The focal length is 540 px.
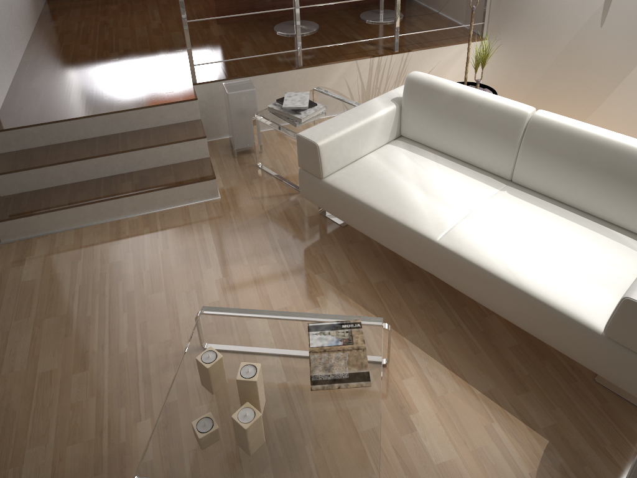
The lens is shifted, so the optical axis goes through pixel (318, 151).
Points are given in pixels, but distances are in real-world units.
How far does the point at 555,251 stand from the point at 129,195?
2.24 m

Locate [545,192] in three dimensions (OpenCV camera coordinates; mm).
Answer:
(1051, 189, 2517)

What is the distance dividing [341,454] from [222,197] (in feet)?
6.19

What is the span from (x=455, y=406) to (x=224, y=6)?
149 inches

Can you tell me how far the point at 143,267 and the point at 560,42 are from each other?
288 cm

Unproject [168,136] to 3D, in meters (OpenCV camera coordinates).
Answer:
(-0.93, -0.09, 3.37)

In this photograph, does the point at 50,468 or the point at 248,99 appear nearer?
the point at 50,468

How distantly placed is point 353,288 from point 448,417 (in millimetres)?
749

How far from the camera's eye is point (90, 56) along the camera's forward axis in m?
4.25

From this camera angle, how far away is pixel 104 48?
14.4ft

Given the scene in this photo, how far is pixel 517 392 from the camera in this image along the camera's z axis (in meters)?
2.10

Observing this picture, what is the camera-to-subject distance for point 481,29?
4.34m

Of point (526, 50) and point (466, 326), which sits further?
point (526, 50)

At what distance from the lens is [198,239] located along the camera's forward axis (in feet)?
9.75

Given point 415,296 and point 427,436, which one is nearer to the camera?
point 427,436

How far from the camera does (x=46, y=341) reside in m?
2.40

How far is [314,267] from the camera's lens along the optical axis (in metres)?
2.74

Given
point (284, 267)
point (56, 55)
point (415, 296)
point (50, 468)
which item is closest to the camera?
point (50, 468)

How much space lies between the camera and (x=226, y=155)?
3.74 metres

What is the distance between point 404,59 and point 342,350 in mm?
2673

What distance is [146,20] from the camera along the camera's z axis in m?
5.03

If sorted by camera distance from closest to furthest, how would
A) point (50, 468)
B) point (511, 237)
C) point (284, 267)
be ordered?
point (50, 468) < point (511, 237) < point (284, 267)

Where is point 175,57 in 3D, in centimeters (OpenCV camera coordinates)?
(-109, -72, 416)
